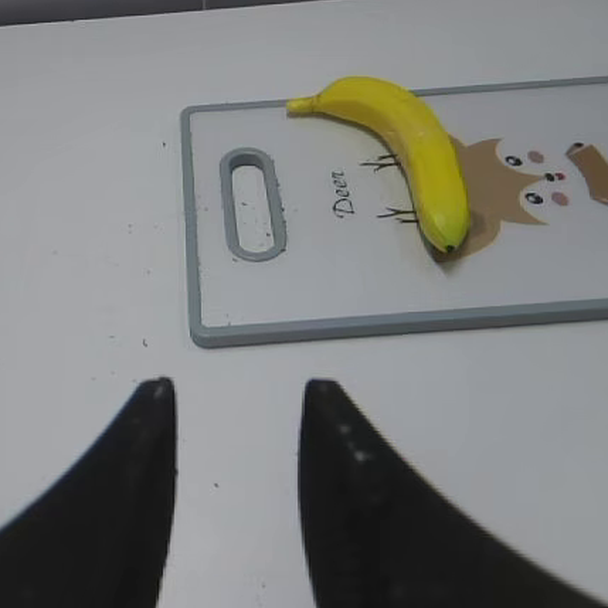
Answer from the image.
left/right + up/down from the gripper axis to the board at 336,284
The in-plane displacement from the gripper axis to the board at 336,284 amounts to 65 millimetres right and 99 millimetres down.

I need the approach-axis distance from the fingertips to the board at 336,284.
Along the gripper's pointing direction, the board at 336,284 lies ahead of the fingertips by 295 millimetres.

